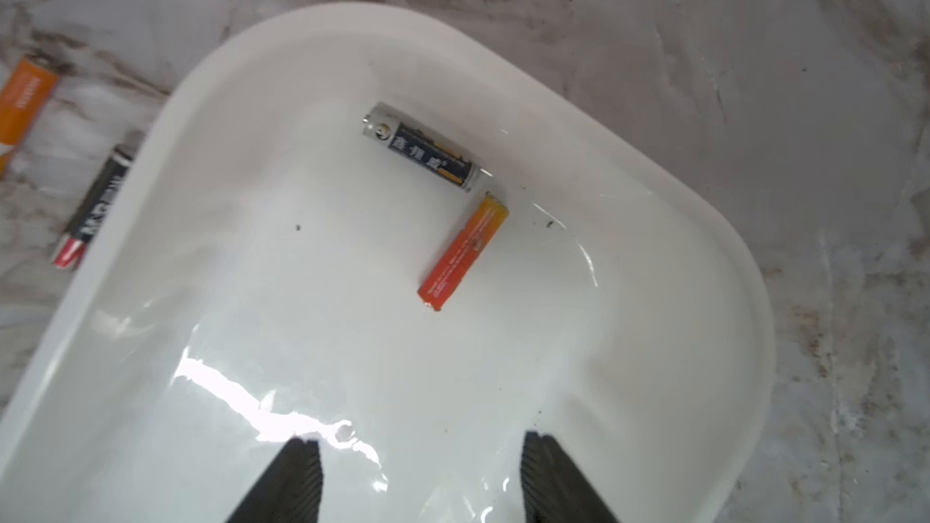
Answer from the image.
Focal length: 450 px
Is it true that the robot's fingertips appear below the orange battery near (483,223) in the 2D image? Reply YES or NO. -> YES.
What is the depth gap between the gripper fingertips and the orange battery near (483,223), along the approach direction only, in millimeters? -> 82 millimeters.
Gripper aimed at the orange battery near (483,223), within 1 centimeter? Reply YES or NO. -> NO.
